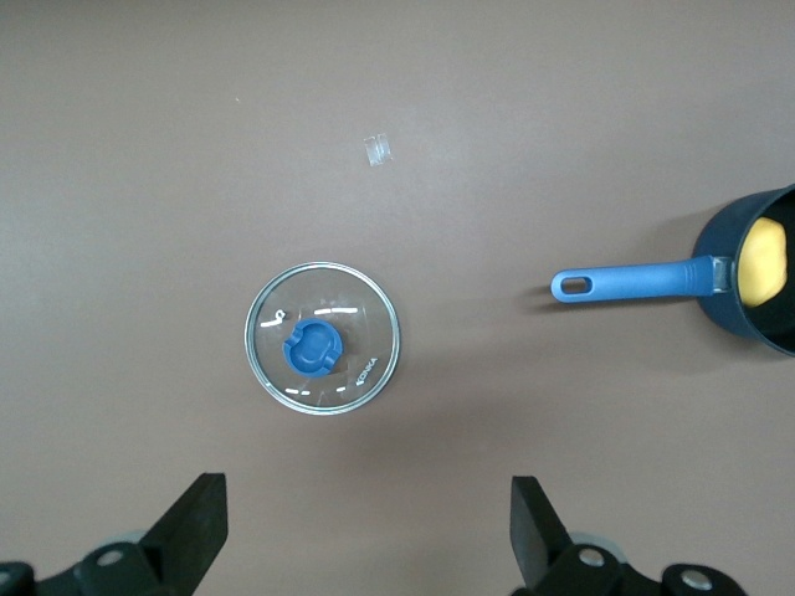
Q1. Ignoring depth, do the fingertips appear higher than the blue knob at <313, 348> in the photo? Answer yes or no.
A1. No.

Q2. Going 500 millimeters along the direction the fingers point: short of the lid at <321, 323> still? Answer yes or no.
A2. No.

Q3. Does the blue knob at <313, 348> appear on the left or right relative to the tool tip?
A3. left

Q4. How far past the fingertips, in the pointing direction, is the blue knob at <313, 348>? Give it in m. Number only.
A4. 0.335

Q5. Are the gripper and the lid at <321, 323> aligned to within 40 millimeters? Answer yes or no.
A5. No.

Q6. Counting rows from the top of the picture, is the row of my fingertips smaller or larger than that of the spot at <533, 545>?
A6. Smaller.

